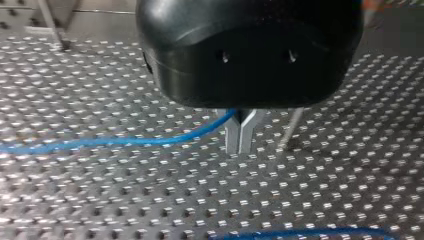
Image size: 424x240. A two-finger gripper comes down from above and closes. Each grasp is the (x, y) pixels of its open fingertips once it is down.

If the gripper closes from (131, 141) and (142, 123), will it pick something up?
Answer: No

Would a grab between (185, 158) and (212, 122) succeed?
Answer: Yes

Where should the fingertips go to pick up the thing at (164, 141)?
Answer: [[145, 115], [217, 152]]

